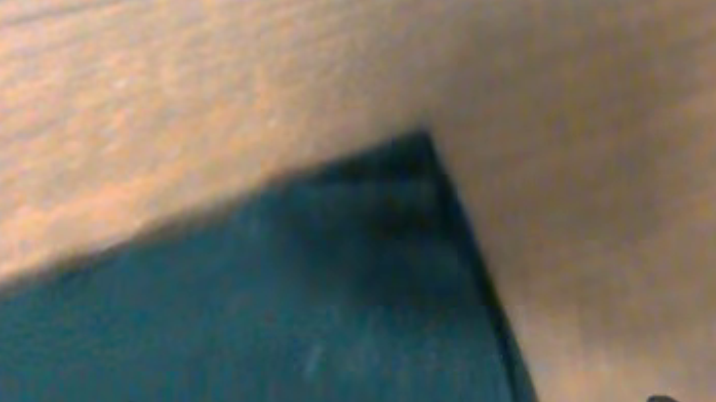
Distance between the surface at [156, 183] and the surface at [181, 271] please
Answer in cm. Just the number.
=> 2.8
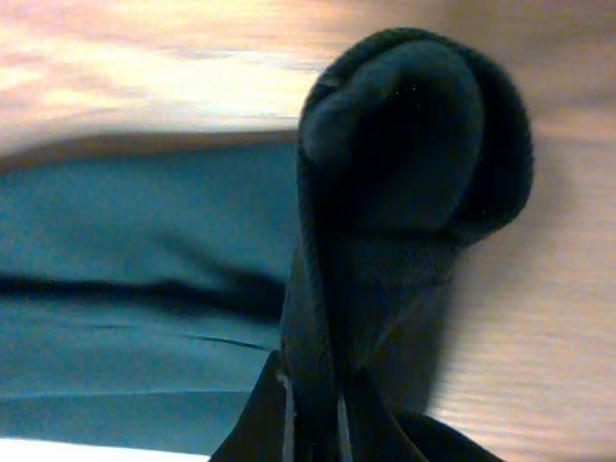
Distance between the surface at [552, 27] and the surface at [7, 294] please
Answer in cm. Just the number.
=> 25.7
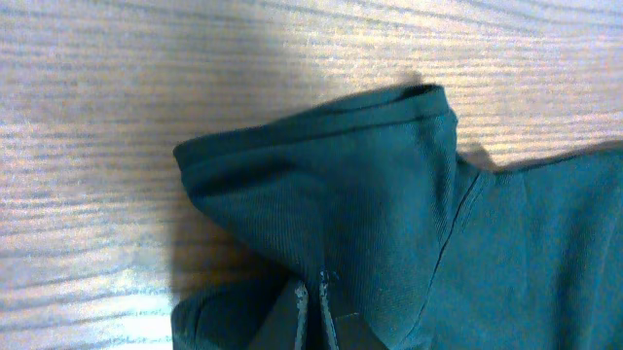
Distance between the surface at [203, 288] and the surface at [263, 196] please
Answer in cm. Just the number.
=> 5.5
